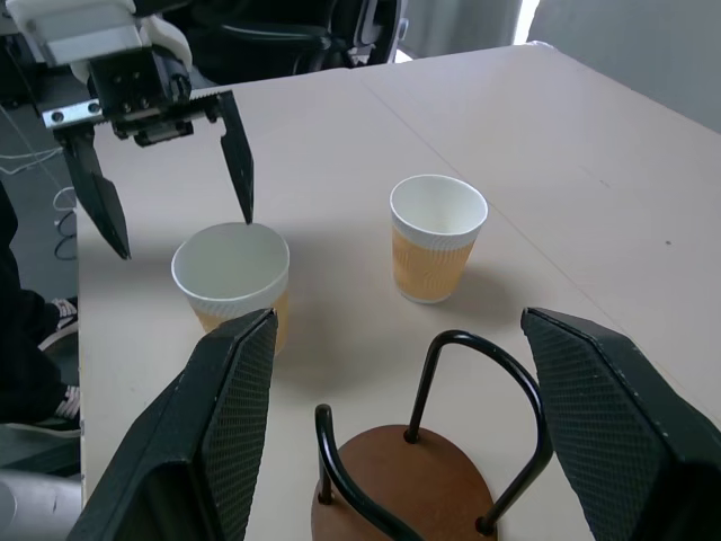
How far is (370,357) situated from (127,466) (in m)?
0.281

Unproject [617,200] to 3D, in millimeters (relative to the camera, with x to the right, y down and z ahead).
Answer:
(286, -77, 479)

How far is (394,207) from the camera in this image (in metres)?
0.343

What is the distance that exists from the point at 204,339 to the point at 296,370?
251mm

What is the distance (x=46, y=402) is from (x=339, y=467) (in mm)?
1047

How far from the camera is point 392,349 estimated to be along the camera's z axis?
0.340 meters

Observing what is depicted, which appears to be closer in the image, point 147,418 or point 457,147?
point 147,418

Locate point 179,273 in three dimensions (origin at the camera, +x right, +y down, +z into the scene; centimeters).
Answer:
(-10.8, 0.2, 27.4)

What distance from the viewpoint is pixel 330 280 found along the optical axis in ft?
1.271

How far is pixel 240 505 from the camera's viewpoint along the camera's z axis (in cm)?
7.2

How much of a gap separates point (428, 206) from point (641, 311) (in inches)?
7.94

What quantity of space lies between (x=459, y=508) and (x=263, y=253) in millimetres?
201

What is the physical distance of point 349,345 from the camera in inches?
13.44

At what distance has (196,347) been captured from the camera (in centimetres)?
7.8

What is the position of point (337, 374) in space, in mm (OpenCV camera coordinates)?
(-13, 76, 322)

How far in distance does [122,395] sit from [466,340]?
0.810 feet

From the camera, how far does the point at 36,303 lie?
1.072m

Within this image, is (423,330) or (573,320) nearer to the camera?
(573,320)

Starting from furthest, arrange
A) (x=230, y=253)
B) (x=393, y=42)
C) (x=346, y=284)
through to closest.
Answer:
(x=393, y=42) → (x=346, y=284) → (x=230, y=253)

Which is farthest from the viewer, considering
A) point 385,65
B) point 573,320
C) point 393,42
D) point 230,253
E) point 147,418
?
point 393,42

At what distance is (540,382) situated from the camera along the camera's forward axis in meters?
0.097

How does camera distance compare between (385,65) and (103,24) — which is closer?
(103,24)

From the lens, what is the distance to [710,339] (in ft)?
1.153
